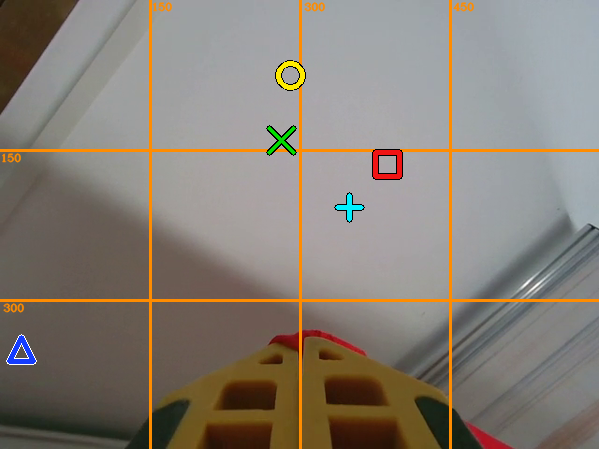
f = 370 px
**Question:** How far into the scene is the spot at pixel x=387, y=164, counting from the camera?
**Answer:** 24.4 in.

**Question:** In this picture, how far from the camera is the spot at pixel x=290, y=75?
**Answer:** 19.3 in.

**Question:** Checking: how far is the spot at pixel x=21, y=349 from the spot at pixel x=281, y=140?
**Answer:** 20.8 in.

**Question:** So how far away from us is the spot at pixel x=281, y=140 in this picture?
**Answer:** 21.1 in.

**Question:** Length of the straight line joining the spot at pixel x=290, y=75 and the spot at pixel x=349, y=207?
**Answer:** 9.8 in.

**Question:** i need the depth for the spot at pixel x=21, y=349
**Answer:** 22.7 in.

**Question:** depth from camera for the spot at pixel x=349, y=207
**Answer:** 25.2 in.

